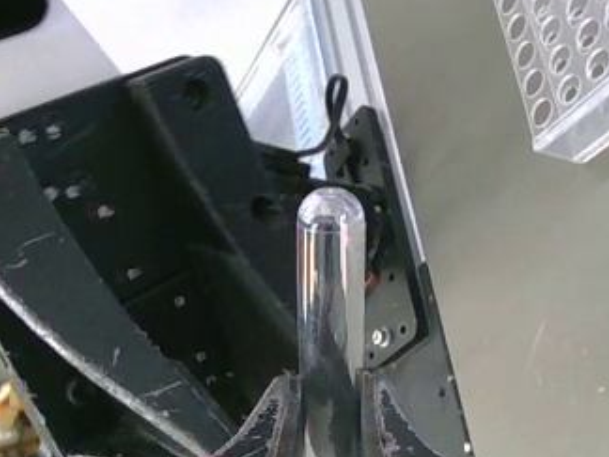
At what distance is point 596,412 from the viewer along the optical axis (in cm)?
34.4

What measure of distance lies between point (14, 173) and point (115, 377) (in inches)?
1.90

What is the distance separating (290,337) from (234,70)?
691mm

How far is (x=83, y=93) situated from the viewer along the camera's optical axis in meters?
0.18

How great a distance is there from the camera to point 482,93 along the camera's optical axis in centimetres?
46.4

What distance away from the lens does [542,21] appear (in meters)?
0.38

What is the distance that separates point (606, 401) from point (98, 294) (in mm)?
272

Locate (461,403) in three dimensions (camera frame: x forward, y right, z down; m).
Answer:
(0.435, 0.095, 0.106)

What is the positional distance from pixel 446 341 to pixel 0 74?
33.4cm

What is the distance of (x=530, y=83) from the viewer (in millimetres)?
384

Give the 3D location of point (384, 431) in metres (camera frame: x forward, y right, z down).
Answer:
(0.106, 0.012, 0.030)

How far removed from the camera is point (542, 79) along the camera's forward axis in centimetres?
37.5

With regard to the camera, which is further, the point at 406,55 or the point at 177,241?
the point at 406,55

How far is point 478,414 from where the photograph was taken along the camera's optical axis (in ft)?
1.38

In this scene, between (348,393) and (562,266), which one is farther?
(562,266)

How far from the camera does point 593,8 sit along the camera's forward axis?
1.150 feet

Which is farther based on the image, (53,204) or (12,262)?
(53,204)
